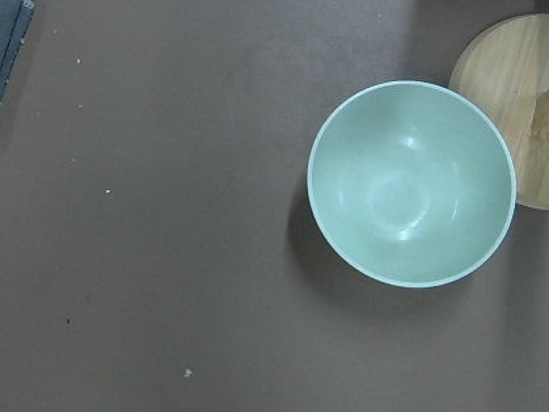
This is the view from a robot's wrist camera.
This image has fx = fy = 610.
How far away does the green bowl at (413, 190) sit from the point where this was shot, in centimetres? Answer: approx. 43.3 centimetres
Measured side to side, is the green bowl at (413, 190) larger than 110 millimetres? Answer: yes
